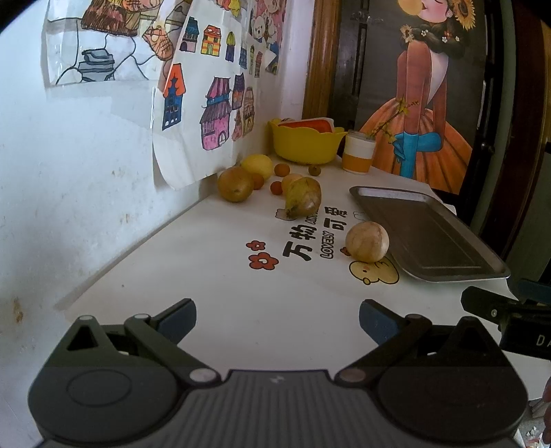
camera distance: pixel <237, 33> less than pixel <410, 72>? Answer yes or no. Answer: Yes
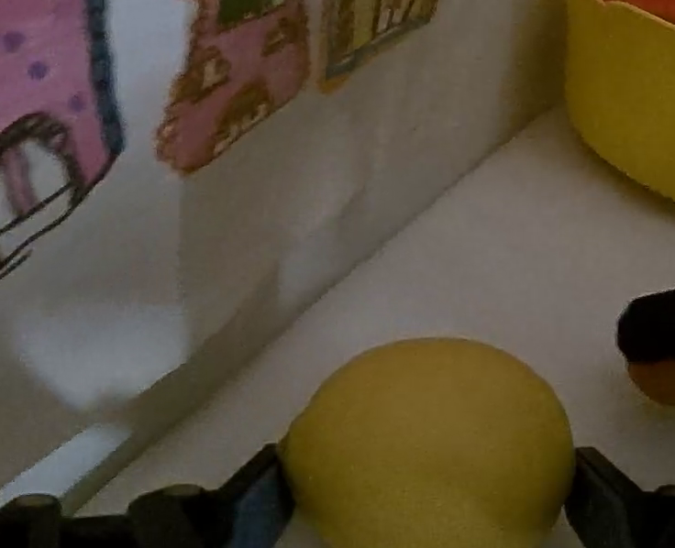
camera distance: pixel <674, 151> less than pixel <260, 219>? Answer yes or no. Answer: No
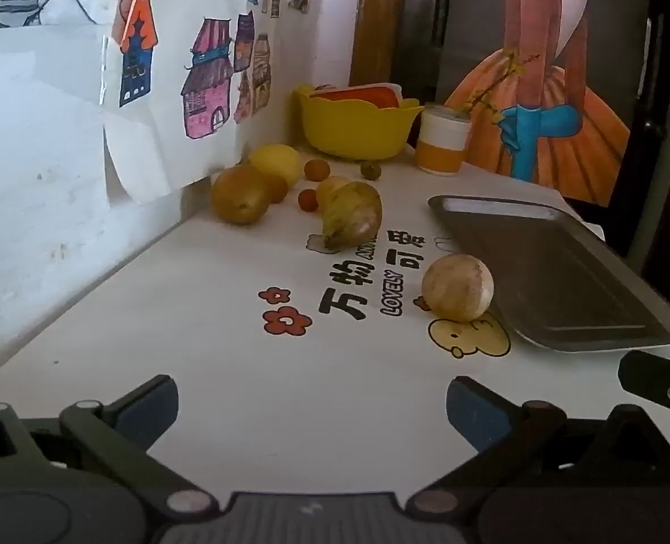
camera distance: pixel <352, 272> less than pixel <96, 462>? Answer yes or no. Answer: No
